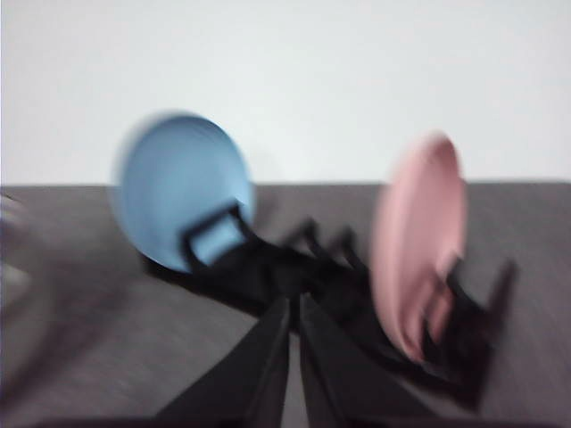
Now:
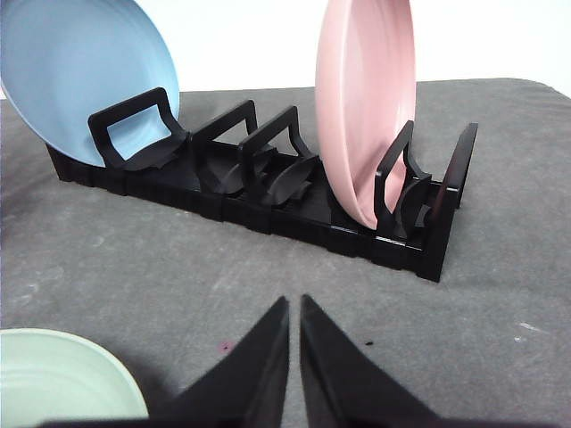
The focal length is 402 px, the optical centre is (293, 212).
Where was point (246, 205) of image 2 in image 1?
hidden
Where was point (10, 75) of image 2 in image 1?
[122, 202]
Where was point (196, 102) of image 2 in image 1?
[261, 196]
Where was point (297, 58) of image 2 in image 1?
[352, 158]
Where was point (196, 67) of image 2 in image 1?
[262, 164]
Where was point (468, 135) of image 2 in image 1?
[506, 273]
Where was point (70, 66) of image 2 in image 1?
[166, 187]
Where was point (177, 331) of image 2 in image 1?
out of view
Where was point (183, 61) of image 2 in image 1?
[251, 160]
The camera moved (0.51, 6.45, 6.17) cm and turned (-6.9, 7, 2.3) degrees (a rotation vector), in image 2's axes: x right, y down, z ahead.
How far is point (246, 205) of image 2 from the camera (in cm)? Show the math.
In image 1: hidden, so can't triangulate
Depth: about 34.2 cm
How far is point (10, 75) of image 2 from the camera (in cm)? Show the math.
In image 1: (122, 202)
Lens distortion: small
Without the rotation = (122, 202) rotated by (6.9, -7, -2.3) degrees = (57, 159)
Disparity in y = 159 - 75 = 84 px
Pixels from centre = 159 - 212 = -53 px
Depth = (focal length * move down - pixels from centre * move ahead) / disparity = (402 * 6.45 - (-53) * 6.17) / 84 = (2592.9 - (-327.01)) / 84 = 2919.91 / 84 = 34.8 cm
